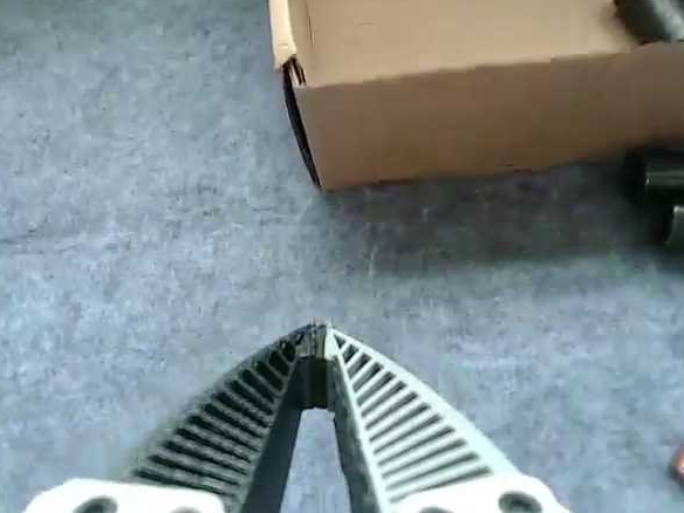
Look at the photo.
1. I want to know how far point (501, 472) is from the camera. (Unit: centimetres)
7.9 cm
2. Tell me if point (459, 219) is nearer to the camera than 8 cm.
no
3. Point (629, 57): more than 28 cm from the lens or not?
no
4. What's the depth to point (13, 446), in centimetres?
15.6 cm
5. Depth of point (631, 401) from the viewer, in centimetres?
15.1 cm
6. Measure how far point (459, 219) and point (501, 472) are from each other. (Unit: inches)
4.2 in
